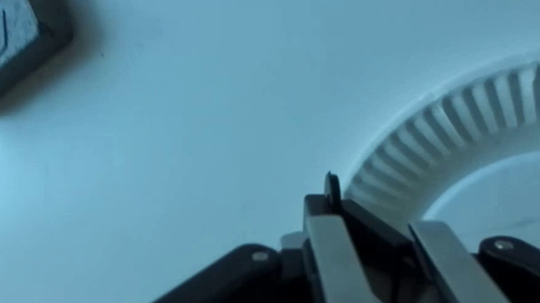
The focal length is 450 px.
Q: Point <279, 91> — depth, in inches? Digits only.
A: 10.0
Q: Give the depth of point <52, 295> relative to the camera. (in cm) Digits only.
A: 34.9
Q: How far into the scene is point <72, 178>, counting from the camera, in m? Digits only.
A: 0.326
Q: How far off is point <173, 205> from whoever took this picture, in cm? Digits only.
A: 29.2
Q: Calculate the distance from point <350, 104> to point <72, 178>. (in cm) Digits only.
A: 21.0
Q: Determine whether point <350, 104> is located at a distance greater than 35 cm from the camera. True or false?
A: False
